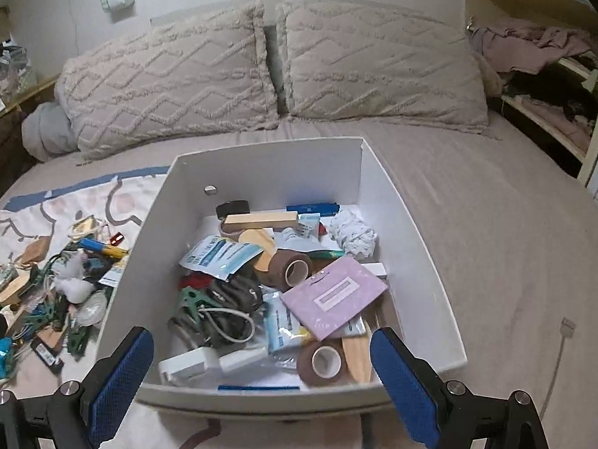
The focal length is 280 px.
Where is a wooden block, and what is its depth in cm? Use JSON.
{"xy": [256, 218], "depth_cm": 35.0}
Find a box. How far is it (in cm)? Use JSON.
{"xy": [276, 174], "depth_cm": 37.9}
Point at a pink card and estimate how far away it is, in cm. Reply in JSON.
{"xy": [333, 295], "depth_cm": 26.4}
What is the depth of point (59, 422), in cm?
4.9
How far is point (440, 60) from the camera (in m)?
0.538
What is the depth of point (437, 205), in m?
0.405
